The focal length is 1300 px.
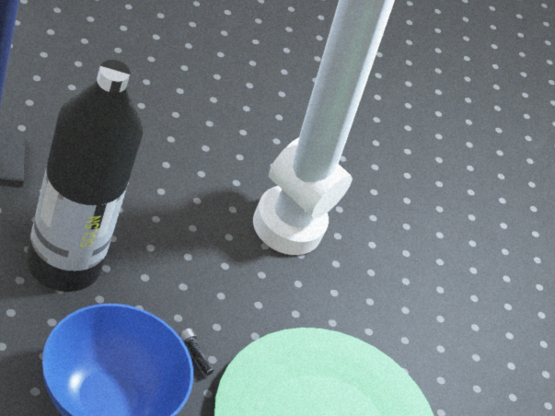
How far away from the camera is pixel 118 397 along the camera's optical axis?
4.597 ft

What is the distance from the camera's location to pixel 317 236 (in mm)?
1596

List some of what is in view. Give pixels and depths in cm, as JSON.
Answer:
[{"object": "bowl", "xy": [117, 371], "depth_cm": 142.2}, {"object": "bottle", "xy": [85, 182], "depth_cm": 133.6}, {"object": "bolt", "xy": [196, 351], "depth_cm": 145.7}]

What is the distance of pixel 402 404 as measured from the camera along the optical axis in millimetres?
1493

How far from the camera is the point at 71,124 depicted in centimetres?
130.5

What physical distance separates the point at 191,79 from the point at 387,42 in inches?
13.19

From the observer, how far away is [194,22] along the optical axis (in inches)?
72.21

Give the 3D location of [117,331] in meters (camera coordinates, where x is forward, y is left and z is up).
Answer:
(1.423, 0.175, -0.136)

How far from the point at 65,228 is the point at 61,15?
1.553 ft

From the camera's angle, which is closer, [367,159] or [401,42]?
[367,159]

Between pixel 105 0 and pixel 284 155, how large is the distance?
0.432m

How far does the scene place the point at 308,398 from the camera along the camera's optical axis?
1471 millimetres

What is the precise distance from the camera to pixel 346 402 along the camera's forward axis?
1.482m

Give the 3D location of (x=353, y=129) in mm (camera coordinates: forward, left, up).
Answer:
(1786, -105, 108)

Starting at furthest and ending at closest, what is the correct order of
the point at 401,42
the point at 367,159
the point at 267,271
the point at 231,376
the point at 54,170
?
the point at 401,42
the point at 367,159
the point at 267,271
the point at 231,376
the point at 54,170

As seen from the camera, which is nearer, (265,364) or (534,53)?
(265,364)

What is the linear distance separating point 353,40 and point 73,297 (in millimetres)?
440

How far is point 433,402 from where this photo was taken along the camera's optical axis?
1.523 metres
